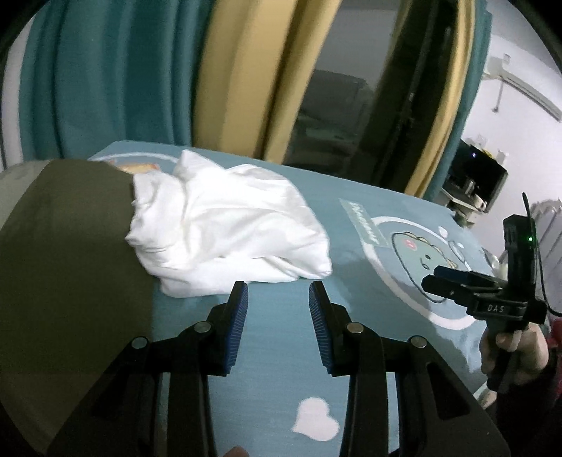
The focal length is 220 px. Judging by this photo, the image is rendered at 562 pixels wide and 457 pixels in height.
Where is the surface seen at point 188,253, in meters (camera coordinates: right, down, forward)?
(-0.086, 0.024, 0.192)

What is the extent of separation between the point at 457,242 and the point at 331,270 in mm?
499

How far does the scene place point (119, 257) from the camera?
0.151 m

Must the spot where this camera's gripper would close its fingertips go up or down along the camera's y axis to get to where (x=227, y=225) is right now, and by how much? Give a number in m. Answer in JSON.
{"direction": "up", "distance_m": 0.037}

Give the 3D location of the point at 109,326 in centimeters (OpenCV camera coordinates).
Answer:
(-12.3, 7.2, 10.7)

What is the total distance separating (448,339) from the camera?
0.714ft

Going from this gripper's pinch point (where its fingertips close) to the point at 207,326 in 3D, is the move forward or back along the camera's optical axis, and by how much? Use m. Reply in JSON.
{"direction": "back", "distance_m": 0.057}

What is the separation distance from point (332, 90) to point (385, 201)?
3.076 ft

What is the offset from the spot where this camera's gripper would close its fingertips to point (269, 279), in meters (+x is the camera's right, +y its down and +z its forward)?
(-0.010, 0.020, 0.096)

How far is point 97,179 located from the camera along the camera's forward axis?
0.581ft

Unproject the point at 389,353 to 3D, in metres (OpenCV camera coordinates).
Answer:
(0.041, 0.046, 0.063)

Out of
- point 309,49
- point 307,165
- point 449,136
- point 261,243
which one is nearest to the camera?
point 261,243

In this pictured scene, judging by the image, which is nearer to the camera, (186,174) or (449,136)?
(186,174)

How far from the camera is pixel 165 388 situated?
11.4cm

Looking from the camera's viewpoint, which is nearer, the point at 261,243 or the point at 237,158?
the point at 261,243

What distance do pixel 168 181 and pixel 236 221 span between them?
9.1 cm

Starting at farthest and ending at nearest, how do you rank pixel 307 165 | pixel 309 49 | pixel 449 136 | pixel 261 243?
1. pixel 307 165
2. pixel 449 136
3. pixel 309 49
4. pixel 261 243

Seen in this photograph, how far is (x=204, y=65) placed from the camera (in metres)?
0.361

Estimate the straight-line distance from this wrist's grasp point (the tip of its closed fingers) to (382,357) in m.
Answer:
0.082

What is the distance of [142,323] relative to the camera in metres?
0.140

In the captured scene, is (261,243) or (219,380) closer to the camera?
(219,380)

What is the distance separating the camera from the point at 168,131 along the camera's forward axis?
15.92 inches

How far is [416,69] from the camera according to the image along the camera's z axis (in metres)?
0.802

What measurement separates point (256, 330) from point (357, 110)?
1387mm

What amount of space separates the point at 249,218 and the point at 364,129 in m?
1.330

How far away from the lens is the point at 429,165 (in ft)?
3.085

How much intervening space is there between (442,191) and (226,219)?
1.327 meters
